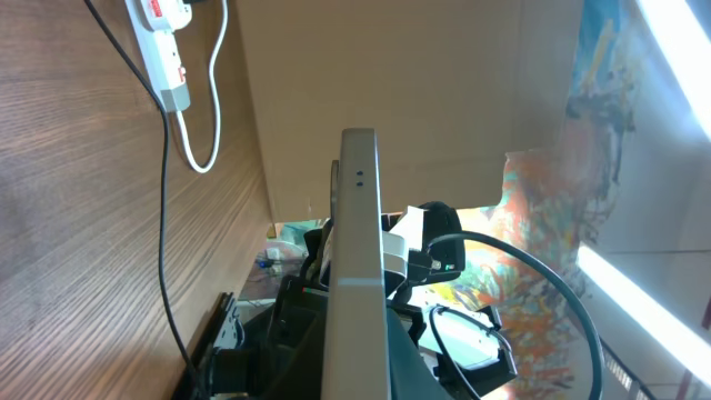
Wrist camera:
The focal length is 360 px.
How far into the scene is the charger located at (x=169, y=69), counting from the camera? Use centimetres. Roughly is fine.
That's 46 centimetres.
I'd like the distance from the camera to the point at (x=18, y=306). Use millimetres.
About 271 millimetres from the camera.
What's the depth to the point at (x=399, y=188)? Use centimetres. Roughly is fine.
About 98 centimetres from the camera.
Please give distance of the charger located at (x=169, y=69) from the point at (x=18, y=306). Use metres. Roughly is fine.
It comes to 0.31 metres.
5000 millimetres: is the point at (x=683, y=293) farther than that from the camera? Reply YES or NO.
NO
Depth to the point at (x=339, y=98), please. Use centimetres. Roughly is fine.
That's 87 centimetres.
